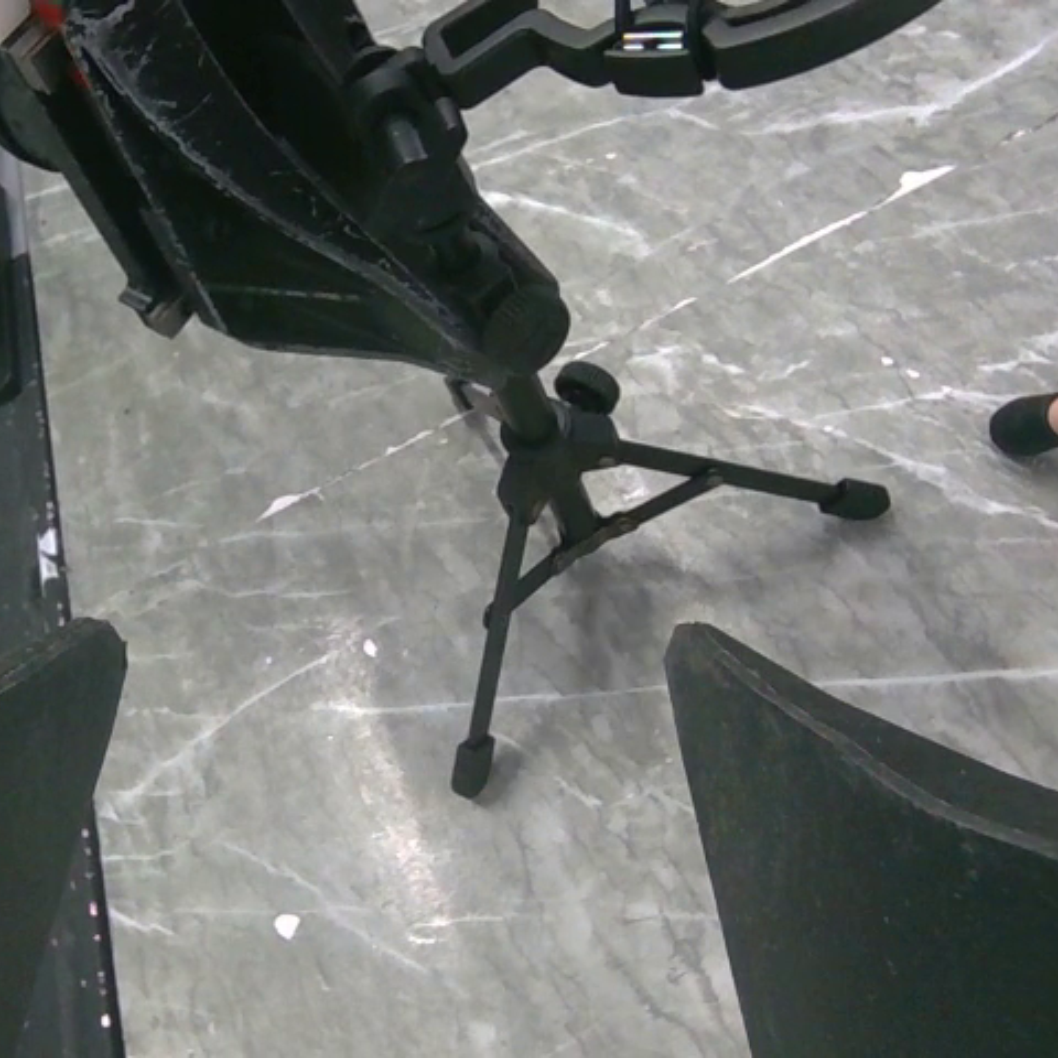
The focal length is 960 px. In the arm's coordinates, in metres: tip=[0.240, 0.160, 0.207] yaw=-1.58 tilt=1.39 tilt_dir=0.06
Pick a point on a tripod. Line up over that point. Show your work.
Tripod: at (552, 497)
Going straight down, the gripper lands at: (618, 863)
Offset right in the image ~ 0.000 m
Offset up in the image ~ 0.102 m
Image right, in the arm's axes = (cos(yaw), sin(yaw)) = (cos(-1.58), sin(-1.58)) = (-0.009, -1.000)
Image up, in the arm's axes = (-sin(yaw), cos(yaw)) = (1.000, -0.009)
Move = offset right * image right + offset up * image up = 0.000 * (-0.009, -1.000) + 0.102 * (1.000, -0.009) = (0.102, -0.001) m
Target = tip + move = (0.240, 0.160) + (0.102, -0.001) = (0.342, 0.159) m
Length of the move = sqrt(0.102**2 + (-0.001)**2) = 0.102 m
Lined up before moving (within 0.02 m)? 0.102 >= 0.02, so no
